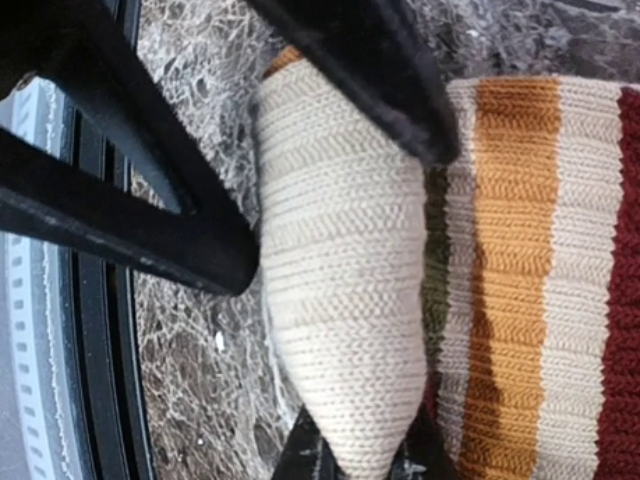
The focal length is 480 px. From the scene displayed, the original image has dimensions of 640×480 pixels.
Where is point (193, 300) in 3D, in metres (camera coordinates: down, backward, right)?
(0.018, -0.136, -0.037)

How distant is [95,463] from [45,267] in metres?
0.087

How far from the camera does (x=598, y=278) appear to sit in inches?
2.54

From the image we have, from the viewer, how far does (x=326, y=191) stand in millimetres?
72

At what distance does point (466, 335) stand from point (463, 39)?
0.201ft

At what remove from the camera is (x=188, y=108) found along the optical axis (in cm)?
14.2

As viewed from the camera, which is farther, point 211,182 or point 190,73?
point 190,73

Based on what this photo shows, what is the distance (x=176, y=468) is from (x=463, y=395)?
0.106 m

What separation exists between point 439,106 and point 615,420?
5.5cm

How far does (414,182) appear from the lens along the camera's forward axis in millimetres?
72

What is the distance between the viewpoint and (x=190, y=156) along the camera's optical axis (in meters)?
0.086

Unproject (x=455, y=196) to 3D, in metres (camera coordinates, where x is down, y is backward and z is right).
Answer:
(-0.008, -0.080, 0.023)

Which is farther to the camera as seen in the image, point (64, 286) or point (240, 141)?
point (64, 286)

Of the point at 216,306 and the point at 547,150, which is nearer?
the point at 547,150

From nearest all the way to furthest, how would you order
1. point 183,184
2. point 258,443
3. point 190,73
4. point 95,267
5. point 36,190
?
1. point 36,190
2. point 183,184
3. point 258,443
4. point 190,73
5. point 95,267

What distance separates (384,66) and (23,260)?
8.81 inches

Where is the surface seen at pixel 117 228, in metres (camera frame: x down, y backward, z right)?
(-0.002, -0.068, -0.031)

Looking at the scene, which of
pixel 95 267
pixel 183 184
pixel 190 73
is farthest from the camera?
pixel 95 267

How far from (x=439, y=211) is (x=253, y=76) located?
0.238ft

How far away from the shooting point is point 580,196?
0.221 feet

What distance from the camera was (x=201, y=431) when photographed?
13.3 centimetres

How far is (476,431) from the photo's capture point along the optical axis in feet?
0.250

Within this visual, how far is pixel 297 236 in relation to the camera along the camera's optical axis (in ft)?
0.243
